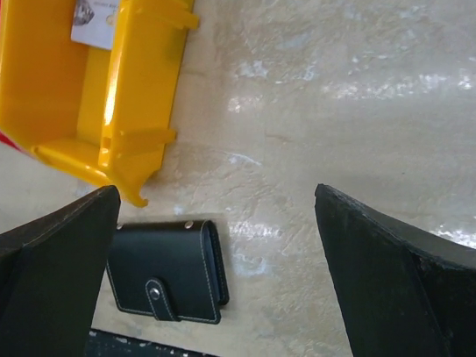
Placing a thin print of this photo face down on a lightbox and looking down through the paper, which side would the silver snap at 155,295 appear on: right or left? Right.
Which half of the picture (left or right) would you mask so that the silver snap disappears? Left.
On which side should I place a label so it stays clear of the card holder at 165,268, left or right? Right.
